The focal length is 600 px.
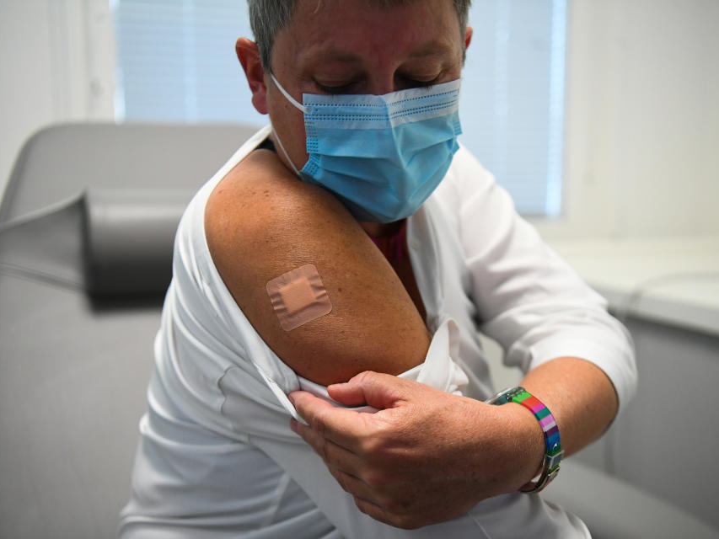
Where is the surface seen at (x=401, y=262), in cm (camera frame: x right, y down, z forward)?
(6, -1, 85)

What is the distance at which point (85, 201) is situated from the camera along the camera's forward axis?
1.17m

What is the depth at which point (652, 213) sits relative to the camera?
2442 mm

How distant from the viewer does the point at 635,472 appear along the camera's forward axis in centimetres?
169

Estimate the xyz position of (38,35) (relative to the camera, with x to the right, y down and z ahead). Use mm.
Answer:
(-931, -678, 1729)

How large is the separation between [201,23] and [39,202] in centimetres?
98

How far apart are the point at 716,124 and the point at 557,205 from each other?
0.69m

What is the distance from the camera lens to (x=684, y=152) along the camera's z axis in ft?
8.00

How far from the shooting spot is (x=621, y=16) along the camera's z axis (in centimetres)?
229

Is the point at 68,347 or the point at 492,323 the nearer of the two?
the point at 492,323

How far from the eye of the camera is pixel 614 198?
2.41 metres

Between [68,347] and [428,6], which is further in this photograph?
[68,347]

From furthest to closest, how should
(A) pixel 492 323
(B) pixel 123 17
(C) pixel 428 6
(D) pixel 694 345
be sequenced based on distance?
(B) pixel 123 17
(D) pixel 694 345
(A) pixel 492 323
(C) pixel 428 6

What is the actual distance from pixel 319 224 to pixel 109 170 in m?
0.93

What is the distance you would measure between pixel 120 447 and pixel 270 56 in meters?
0.79

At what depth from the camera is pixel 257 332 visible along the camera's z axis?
611 millimetres

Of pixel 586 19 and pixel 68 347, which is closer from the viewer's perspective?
pixel 68 347

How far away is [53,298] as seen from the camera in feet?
3.98

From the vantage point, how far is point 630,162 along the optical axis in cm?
239

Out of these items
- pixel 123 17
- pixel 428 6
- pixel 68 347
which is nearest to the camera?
pixel 428 6

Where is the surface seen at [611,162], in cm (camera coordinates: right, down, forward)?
(101, -43, 239)

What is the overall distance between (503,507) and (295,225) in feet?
1.21

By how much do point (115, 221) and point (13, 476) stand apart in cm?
48
